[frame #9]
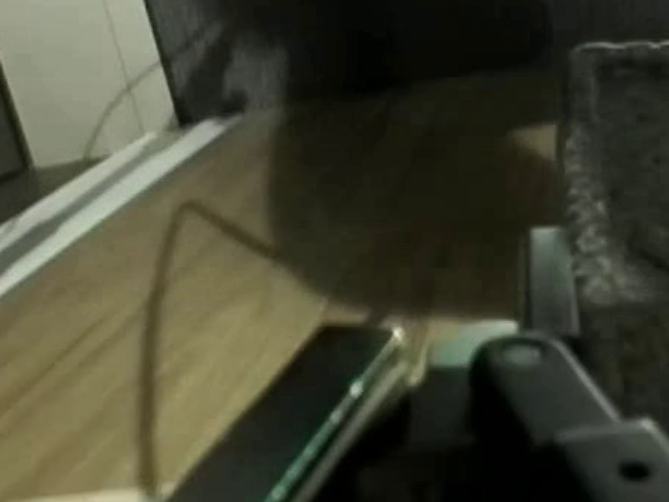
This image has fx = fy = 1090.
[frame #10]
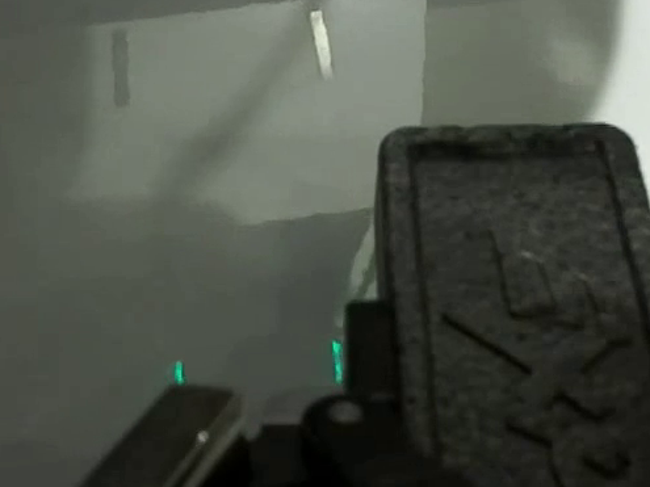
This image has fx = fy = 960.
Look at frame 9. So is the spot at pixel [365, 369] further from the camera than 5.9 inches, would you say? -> No
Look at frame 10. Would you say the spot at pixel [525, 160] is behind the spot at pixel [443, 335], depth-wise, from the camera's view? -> Yes
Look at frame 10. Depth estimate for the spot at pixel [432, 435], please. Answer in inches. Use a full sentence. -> Judging by eye, the spot at pixel [432, 435] is 5.6 inches from the camera.
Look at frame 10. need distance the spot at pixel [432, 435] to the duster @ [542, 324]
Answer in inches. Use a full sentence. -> The actual distance between the spot at pixel [432, 435] and the duster @ [542, 324] is close to 1.1 inches.
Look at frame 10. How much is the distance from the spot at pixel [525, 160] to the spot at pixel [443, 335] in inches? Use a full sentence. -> From the spot at pixel [525, 160] to the spot at pixel [443, 335] it is 1.7 inches.
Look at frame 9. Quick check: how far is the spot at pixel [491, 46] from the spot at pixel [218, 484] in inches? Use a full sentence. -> The distance of the spot at pixel [491, 46] from the spot at pixel [218, 484] is about 46.4 inches.
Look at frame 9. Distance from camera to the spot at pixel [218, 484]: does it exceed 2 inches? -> Yes
